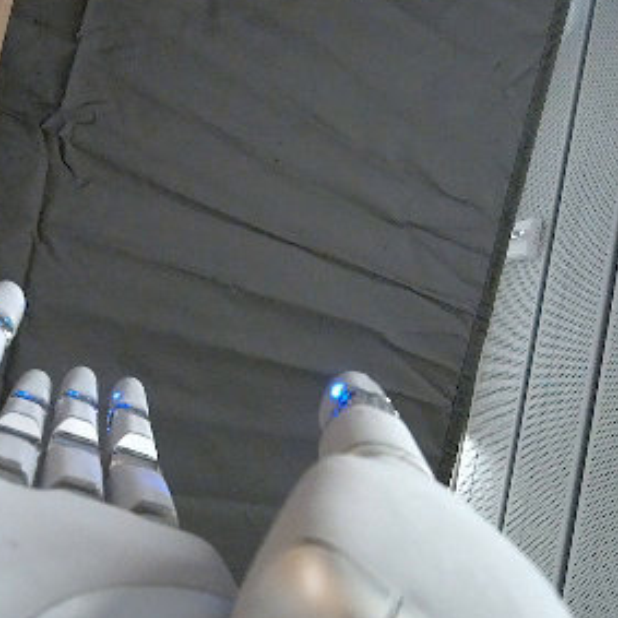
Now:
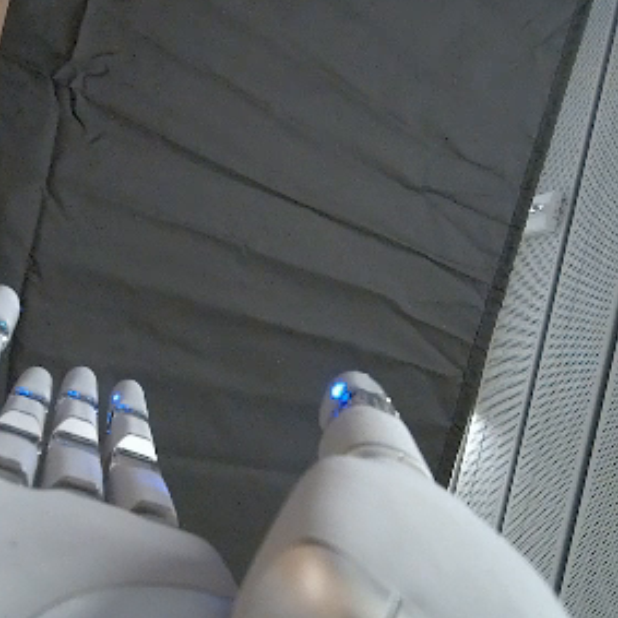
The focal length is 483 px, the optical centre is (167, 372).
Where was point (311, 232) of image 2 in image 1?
[297, 268]
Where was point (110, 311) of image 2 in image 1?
[101, 351]
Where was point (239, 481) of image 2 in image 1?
[233, 517]
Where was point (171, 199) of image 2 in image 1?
[159, 240]
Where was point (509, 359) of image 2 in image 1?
[498, 382]
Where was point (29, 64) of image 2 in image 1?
[19, 115]
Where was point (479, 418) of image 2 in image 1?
[471, 438]
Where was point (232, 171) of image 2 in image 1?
[219, 211]
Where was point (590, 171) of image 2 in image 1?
[567, 198]
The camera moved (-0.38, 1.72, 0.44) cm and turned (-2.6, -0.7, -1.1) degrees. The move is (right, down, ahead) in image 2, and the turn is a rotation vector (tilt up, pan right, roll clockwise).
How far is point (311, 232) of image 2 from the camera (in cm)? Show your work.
Same point in image 1: (297, 268)
Lens distortion: small, but non-square pixels can throw off triangulation
Depth by eye ≈ 72.2 cm
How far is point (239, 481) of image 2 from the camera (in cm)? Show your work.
Same point in image 1: (233, 517)
Lens distortion: small, but non-square pixels can throw off triangulation
Depth by eye ≈ 72.5 cm
